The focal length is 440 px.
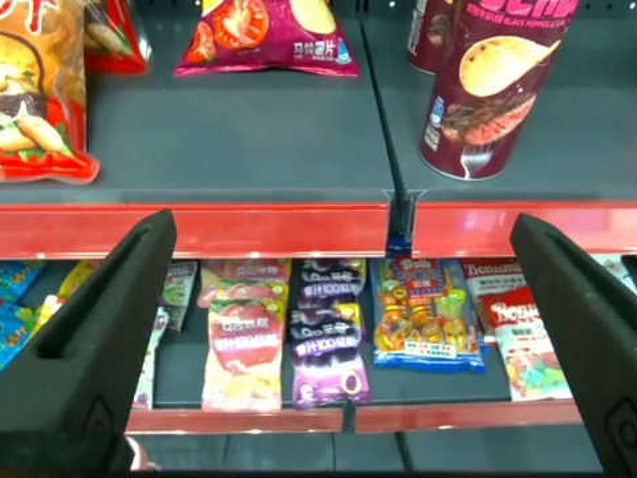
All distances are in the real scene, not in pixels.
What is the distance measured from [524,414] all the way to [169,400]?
1.676ft

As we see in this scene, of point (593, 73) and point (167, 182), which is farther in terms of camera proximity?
point (593, 73)

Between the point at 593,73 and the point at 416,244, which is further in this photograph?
the point at 593,73

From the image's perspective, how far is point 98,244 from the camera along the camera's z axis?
0.30 metres

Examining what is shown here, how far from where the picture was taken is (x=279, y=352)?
628 millimetres

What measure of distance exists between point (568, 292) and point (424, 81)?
336mm

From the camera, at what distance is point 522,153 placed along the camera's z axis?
0.32m

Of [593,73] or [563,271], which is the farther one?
[593,73]

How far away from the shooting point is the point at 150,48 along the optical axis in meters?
0.43

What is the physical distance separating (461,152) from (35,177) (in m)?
0.29

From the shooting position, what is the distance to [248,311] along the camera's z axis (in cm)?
65.0

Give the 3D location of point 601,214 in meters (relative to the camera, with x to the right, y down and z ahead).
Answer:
(0.192, -0.016, 0.293)

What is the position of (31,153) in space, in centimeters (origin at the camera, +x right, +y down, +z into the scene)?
(-19.4, -5.8, 29.1)

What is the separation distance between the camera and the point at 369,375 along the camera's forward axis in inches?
24.79

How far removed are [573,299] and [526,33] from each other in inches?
7.31

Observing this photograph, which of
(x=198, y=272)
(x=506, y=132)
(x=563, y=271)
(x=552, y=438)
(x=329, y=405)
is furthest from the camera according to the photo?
(x=552, y=438)

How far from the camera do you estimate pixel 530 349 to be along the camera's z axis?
63.5 centimetres

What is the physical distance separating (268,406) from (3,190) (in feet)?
1.42

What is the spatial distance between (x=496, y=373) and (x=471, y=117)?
19.18 inches

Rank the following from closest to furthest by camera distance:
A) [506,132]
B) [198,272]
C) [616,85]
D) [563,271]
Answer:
[563,271] < [506,132] < [616,85] < [198,272]

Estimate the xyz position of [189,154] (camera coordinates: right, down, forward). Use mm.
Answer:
(-95, -62, 320)

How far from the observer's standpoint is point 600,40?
453mm

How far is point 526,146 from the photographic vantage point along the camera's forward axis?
1.069ft
